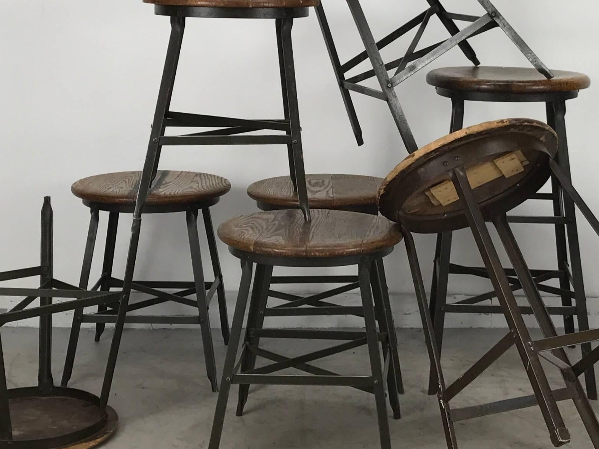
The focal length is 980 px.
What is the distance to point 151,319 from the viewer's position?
3441 mm

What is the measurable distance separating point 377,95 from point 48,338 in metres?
1.35

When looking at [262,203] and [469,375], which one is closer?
[469,375]

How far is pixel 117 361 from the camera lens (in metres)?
3.86

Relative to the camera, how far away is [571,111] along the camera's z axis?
4091 mm

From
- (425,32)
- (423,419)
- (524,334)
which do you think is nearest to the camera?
(524,334)

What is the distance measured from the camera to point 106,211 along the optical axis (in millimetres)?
3750

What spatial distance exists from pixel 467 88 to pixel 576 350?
4.66 ft

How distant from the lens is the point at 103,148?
13.9 ft

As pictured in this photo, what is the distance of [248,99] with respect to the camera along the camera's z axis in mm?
4162

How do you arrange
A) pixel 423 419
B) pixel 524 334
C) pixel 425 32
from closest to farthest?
pixel 524 334 < pixel 423 419 < pixel 425 32

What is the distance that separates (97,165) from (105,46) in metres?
0.51

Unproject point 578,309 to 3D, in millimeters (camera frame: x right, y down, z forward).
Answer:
(976, 298, 3356)

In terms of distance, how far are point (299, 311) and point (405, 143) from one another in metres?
0.69

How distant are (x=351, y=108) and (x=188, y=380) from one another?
117 cm

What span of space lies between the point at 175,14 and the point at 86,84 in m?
1.41

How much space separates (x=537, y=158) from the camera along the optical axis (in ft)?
8.77

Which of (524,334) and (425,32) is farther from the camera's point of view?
(425,32)

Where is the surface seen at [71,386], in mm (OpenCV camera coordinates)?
(-819, 585, 3607)

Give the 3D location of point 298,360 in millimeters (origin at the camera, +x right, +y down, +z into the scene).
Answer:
(-3, 403, 2909)

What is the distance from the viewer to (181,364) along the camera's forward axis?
3.82m

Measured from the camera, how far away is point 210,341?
351 cm

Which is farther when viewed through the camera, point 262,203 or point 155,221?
point 155,221
